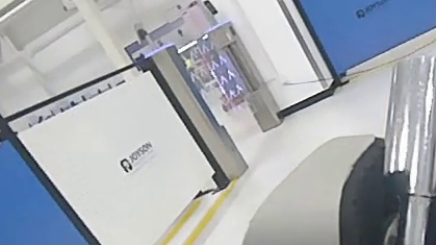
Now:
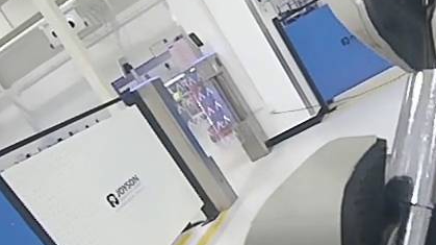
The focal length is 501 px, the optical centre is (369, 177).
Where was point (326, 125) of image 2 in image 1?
[338, 99]
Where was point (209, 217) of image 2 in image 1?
[220, 185]
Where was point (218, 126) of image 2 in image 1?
[230, 95]
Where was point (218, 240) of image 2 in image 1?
[227, 209]
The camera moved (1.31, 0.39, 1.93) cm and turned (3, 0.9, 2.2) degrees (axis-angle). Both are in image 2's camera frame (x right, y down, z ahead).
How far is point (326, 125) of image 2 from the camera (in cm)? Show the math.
In image 1: (338, 99)
Lens distortion: small
With the camera's turn undone = (338, 99) rotated by (-3, -0.9, -2.2) degrees = (328, 127)
Disparity in x = 328 - 326 = 2 px, too small to triangulate
Estimated depth: about 505.4 cm
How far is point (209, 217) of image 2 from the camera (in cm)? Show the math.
In image 1: (220, 185)
Lens distortion: small
With the camera's turn undone = (220, 185) rotated by (-3, -0.9, -2.2) degrees = (212, 217)
Disparity in x = 212 - 209 = 3 px, too small to triangulate
Estimated depth: about 405.5 cm
